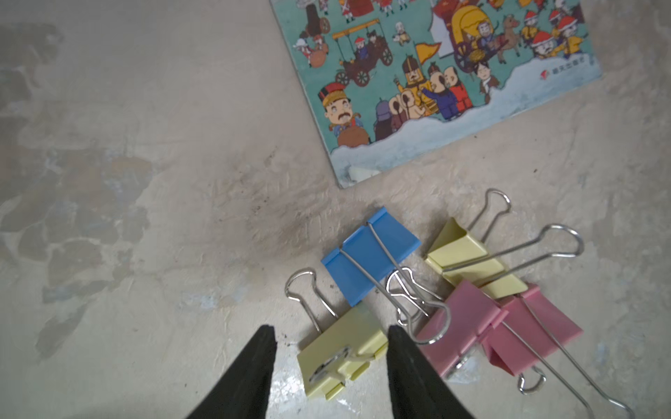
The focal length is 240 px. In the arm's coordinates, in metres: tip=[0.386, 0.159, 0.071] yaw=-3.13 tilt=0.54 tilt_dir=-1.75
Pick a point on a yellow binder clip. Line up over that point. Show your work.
Yellow binder clip: at (342, 357)
Where the gripper would land: (323, 298)
Offset right in the image ~ 0.009 m
Offset up in the image ~ -0.024 m
Image right, in the arm's axes = (cos(yaw), sin(yaw)) = (cos(-3.13), sin(-3.13)) = (-1.000, -0.012)
Image up, in the arm's axes = (-sin(yaw), cos(yaw)) = (0.012, -1.000)
Move = offset right * image right + offset up * image up = 0.009 * (-1.000, -0.012) + (-0.024) * (0.012, -1.000) = (-0.009, 0.024) m
New position = tip + move = (0.386, 0.159) + (-0.009, 0.024) = (0.377, 0.183) m
Length of the move = sqrt((-0.009)**2 + 0.024**2) = 0.026 m
Lined up already (within 0.02 m)? 0.026 >= 0.02, so no
